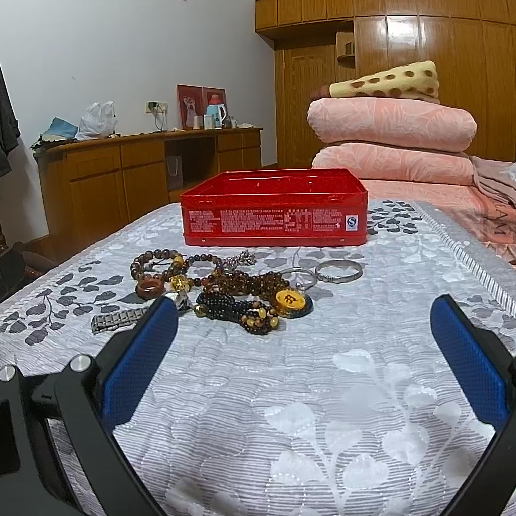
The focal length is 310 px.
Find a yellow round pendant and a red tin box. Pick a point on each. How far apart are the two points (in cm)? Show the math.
Yellow round pendant: pixel (290, 299), depth: about 25.5 cm
Red tin box: pixel (273, 211), depth: about 37.8 cm
Difference across the image: about 8.0 cm
Depth difference = 37.8 - 25.5 = 12.3 cm
Straight-line distance = sqrt(difference across the image^2 + depth difference^2) = sqrt(8.0^2 + 12.3^2) = 14.7 cm
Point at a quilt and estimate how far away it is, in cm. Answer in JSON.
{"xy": [303, 411], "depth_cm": 14.1}
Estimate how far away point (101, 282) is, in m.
0.28
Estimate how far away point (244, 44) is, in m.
3.37
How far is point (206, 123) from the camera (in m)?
2.42
